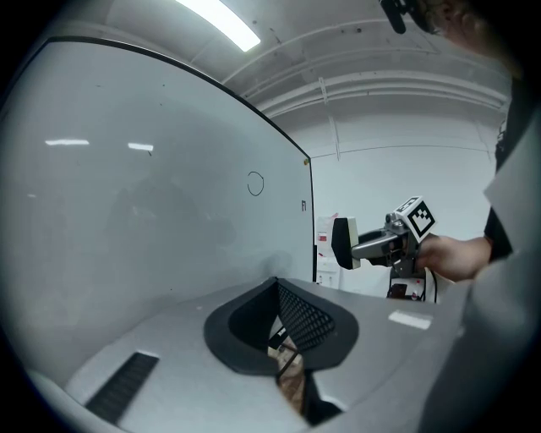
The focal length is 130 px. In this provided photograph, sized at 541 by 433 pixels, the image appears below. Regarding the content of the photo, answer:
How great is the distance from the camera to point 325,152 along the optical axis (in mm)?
1587

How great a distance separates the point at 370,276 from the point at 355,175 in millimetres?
1241

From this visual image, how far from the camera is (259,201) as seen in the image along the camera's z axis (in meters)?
0.405

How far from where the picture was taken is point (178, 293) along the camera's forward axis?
7.83 inches

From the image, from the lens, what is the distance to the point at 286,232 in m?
0.527

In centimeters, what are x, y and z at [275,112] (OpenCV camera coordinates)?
(3.2, -152.1, 156.9)

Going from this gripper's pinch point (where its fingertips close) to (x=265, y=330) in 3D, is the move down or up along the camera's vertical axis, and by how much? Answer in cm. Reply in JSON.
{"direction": "down", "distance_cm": 4.2}

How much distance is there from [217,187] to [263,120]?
0.353 meters

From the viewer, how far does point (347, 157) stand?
4.666 ft

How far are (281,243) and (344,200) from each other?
4.229 ft

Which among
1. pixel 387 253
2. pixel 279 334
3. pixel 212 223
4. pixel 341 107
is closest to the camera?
pixel 387 253

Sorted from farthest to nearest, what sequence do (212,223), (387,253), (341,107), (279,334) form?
(341,107) → (279,334) → (212,223) → (387,253)

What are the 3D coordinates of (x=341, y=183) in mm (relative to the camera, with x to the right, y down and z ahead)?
(861, -407, 1456)

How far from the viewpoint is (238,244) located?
33.2cm

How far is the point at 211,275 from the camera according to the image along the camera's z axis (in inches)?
10.35

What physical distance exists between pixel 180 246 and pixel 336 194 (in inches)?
64.25

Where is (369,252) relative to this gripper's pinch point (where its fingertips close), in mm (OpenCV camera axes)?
(184, 20, 103)

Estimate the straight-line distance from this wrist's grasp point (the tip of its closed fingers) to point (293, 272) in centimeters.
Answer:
51.9

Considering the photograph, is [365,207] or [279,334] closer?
[279,334]

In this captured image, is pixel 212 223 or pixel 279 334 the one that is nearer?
pixel 212 223

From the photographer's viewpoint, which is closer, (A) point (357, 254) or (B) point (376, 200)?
(A) point (357, 254)

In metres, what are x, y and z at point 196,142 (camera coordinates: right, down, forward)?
(-0.173, -0.166, 0.241)

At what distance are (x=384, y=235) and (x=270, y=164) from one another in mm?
419

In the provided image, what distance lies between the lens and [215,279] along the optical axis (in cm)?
27.0

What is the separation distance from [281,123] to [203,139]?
91.14 inches

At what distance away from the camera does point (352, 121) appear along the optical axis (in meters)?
1.371

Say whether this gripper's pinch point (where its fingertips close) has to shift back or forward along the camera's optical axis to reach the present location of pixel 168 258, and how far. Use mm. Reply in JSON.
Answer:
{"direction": "forward", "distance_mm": 84}
